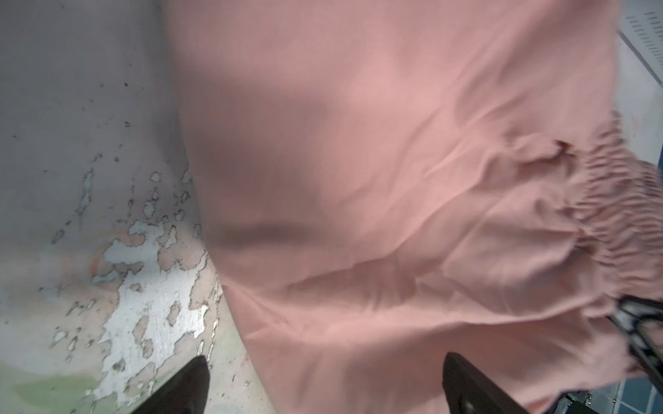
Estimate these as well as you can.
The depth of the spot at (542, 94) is 0.13 m.
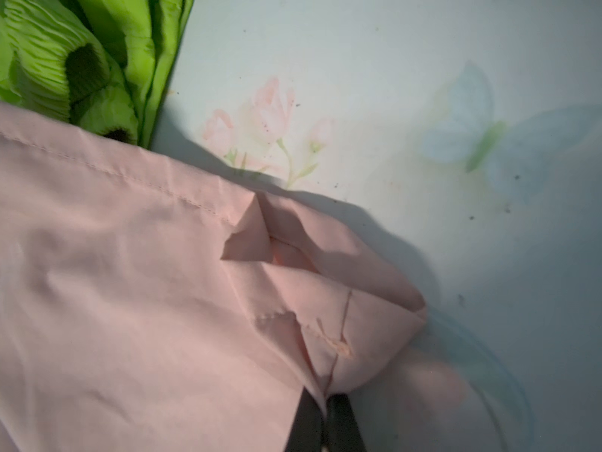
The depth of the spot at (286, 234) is 0.11 m.
